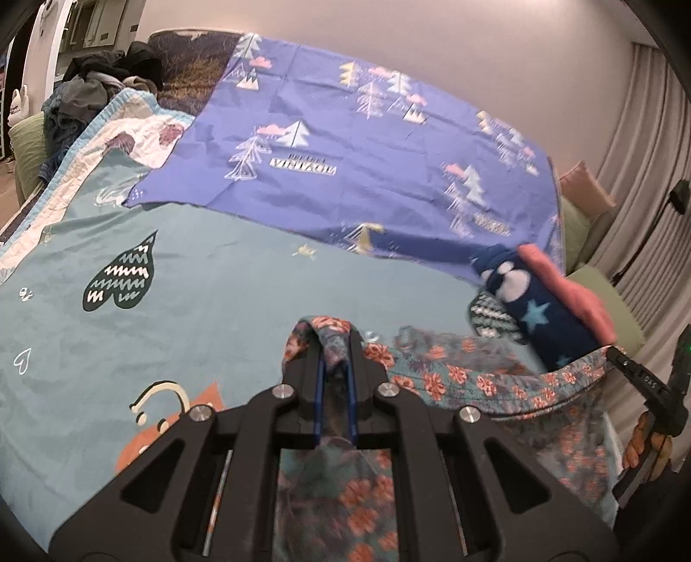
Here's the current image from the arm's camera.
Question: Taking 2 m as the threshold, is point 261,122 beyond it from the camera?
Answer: nope

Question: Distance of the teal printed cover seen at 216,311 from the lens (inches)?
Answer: Close to 10.7 in.

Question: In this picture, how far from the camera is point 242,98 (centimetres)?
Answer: 69.9 cm from the camera.

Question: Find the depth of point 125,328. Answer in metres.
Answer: 0.243 m or so.

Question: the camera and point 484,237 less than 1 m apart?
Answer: yep

